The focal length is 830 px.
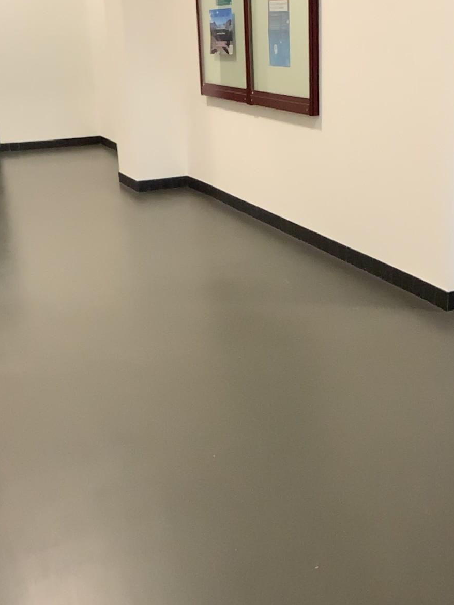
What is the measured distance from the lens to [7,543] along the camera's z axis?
90.7 inches

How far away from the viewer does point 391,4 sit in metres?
3.96

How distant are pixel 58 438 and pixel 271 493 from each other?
83 centimetres

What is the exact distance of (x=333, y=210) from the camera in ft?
15.8

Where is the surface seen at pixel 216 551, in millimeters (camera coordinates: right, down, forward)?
(-27, 671, 2218)

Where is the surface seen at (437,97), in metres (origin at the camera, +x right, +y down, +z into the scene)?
(0.96, -0.93, 3.74)

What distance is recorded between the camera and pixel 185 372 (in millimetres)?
3364

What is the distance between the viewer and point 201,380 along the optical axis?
3.29 meters

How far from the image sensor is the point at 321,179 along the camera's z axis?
4.89 meters

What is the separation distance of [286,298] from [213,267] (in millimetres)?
680

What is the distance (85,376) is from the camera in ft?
11.1

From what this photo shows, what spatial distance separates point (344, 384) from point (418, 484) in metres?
0.76

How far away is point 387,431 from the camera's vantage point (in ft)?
9.25

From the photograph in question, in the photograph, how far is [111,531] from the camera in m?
2.33

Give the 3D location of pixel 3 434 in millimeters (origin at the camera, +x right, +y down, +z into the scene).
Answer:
(-782, 465, 2934)
